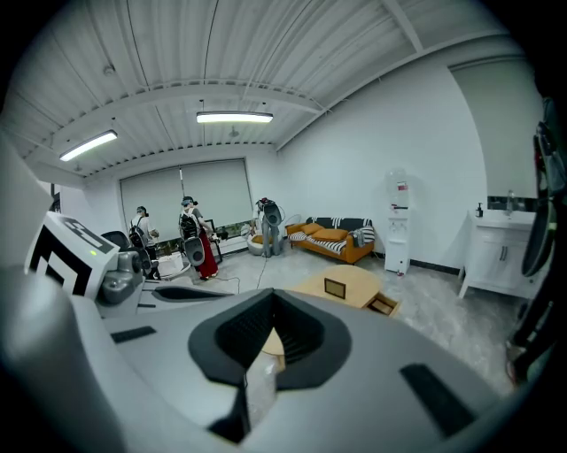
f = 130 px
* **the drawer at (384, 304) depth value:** 0.66 meters
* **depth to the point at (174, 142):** 2.06 meters
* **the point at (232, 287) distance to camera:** 1.80 meters
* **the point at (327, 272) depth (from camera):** 1.06 meters
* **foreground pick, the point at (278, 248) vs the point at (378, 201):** the point at (378, 201)
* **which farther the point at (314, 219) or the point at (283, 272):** the point at (314, 219)
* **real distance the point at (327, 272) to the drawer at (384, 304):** 0.50 meters
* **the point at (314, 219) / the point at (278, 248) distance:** 1.02 meters
